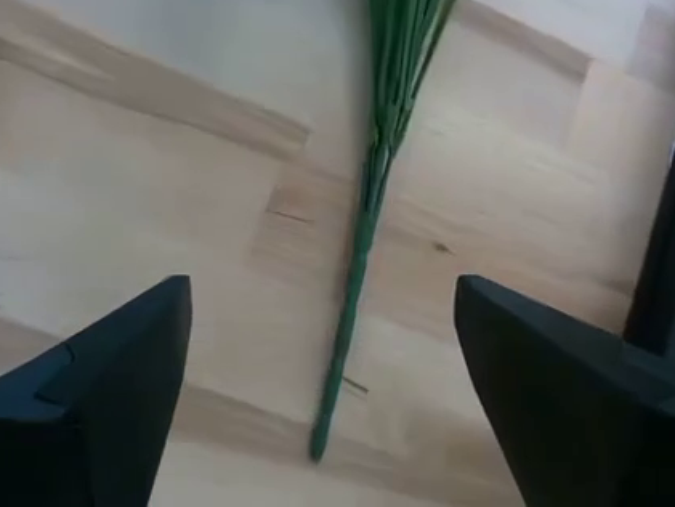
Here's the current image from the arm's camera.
the loose green stem at pixel 358,276 side-to-side offset from the jaws	Right 1.5 cm
remaining gripper advance to the loose green stem at pixel 358,276	7.2 cm
